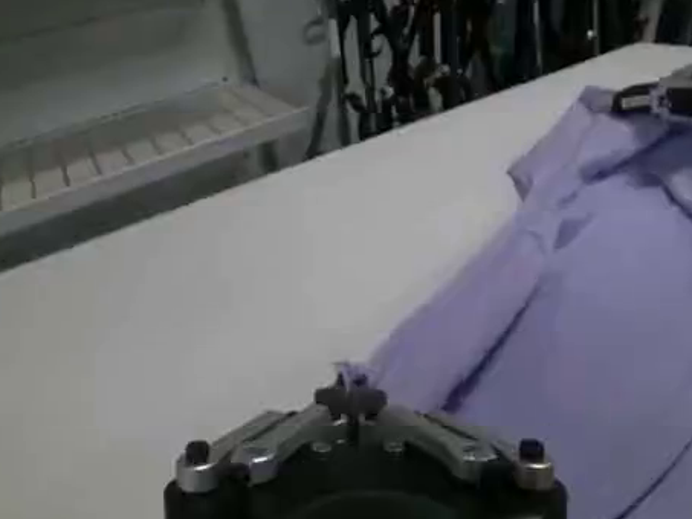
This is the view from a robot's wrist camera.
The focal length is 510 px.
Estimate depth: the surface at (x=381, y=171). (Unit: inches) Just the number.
23.8

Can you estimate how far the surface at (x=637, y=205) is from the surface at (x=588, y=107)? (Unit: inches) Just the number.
6.0

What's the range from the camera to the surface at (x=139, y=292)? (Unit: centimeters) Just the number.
46.0

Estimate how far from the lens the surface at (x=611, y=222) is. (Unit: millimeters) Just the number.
444

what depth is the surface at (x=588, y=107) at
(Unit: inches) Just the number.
22.0

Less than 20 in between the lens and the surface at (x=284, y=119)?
nope

